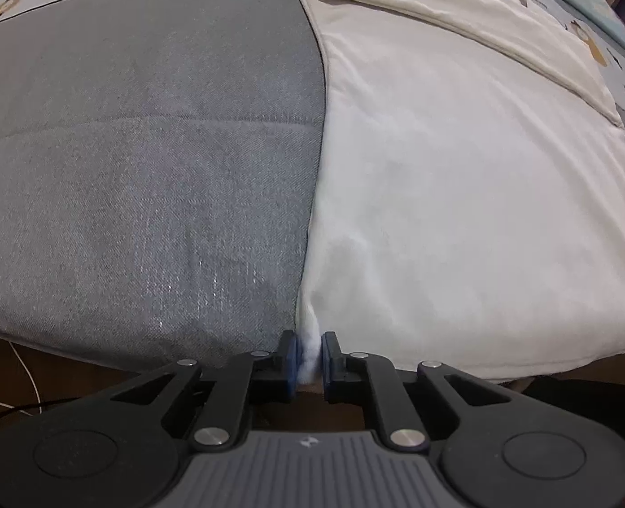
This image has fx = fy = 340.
Q: How much distance lies between point [279, 319] and point [139, 389], point to point (centimetres)? Tell me briefly.
A: 9.3 cm
Q: Tell me by how much point [186, 28] is farther from the camera than point [139, 389]. In centimetres, please. Tell me briefly.
A: 13.6 cm behind.
Q: the depth at point [93, 317] (centimetres)? Tell me briefly.
A: Maybe 14.7 cm.
Q: how far between point [245, 10] and point [186, 28]
In centimetres, please. Tell me briefly.
A: Roughly 5.4 cm.
Q: Taking 10 cm as the threshold, is point [258, 42] beyond it from the camera? (yes/no)
A: yes
Q: How much distance separates the camera from point [510, 326] (centimetres)? Tell me briefly.
A: Roughly 18.1 cm.
Q: what is distance of point [279, 319] to the camera
In centimetres, please. Tell me briefly.
A: Depth: 16.5 cm.
Q: Please give distance of point [510, 326] from point [93, 317]. In centimetres, please. Tell me briefly.
A: About 24.3 cm, straight-line.
